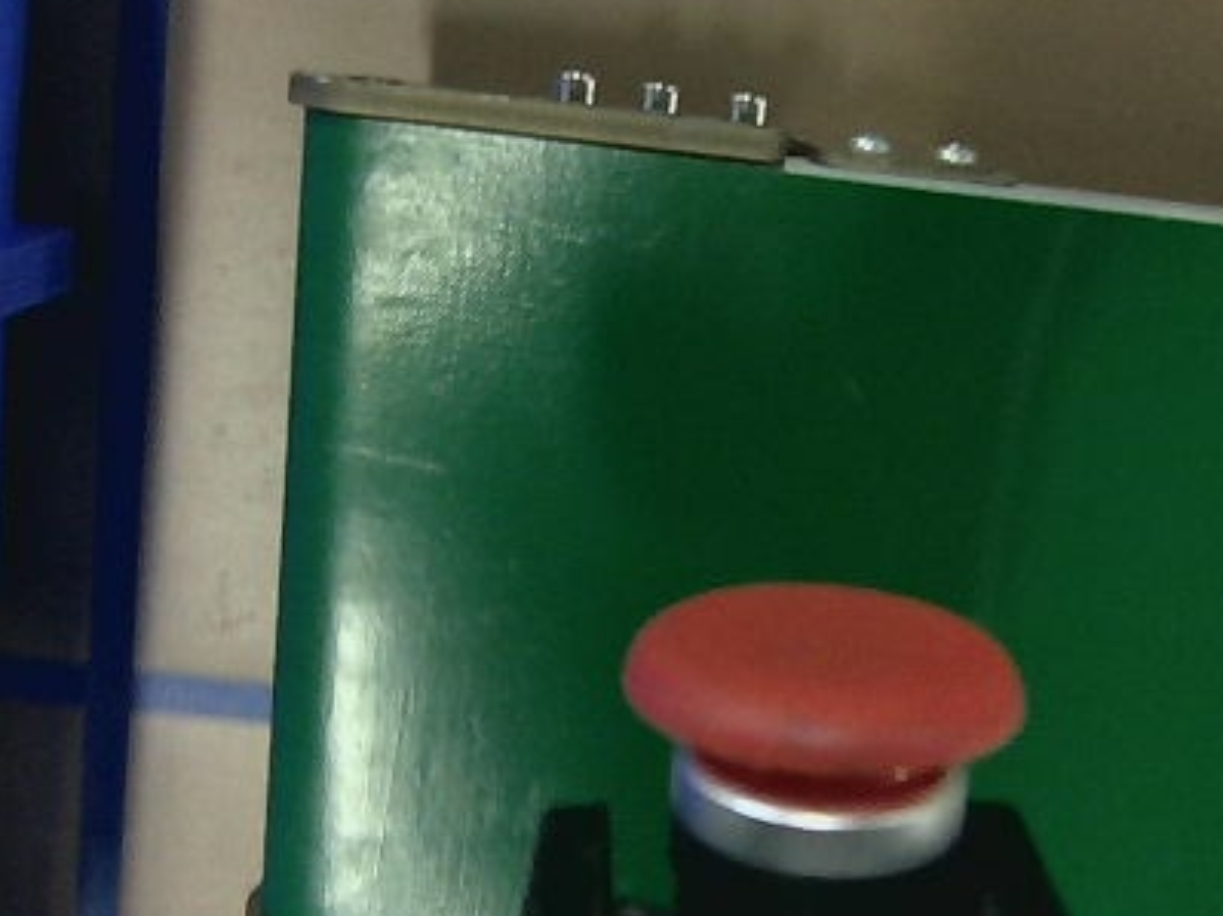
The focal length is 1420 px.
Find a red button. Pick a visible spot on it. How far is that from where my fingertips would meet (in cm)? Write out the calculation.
Where the fingertips would meet: pixel (798, 886), depth ~ 16.0 cm
Red button: pixel (847, 684), depth ~ 14.5 cm
Ahead = object depth - fingertip depth = 14.5 - 16.0 = -1.5 cm
Right of the fingertips ~ 0.4 cm
Down from the fingertips ~ -2.6 cm
Total distance = sqrt(ahead**2 + right**2 + down**2) = sqrt((-1.5)**2 + 0.4**2 + (-2.6)**2) = 3.0 cm
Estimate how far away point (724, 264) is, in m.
0.24
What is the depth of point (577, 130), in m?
0.23
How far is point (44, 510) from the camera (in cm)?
31.5
